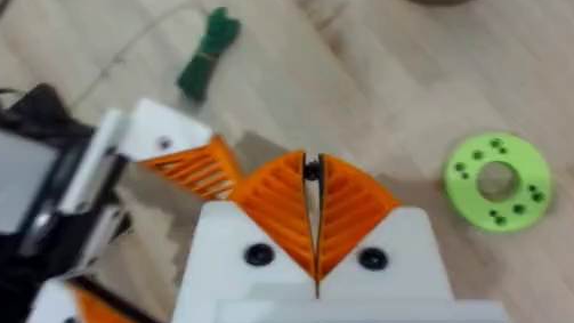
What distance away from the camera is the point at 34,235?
0.867 ft

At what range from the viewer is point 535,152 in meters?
0.360

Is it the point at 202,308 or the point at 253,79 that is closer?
the point at 202,308

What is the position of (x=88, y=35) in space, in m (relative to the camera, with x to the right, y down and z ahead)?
(-0.232, -0.148, 0.494)

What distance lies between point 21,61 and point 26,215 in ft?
1.113

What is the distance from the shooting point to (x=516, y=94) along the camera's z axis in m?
0.383

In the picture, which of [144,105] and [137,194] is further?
[137,194]

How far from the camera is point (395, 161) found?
407 millimetres

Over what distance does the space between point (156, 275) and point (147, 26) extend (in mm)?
277

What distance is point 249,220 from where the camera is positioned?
0.159 metres

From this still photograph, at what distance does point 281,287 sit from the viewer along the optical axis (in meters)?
0.129

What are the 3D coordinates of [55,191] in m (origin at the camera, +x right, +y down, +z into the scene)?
(-0.141, 0.018, 0.262)

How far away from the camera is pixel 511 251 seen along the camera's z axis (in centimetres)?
38.0

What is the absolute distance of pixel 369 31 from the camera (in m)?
0.417

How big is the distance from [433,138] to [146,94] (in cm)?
31.3

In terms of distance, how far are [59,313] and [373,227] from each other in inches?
8.86

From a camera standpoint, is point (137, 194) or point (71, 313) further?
point (137, 194)

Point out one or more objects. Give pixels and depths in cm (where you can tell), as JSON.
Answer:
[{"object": "lime-green ring", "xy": [496, 180]}, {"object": "dark green vegetable", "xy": [208, 51], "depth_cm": 43.7}]
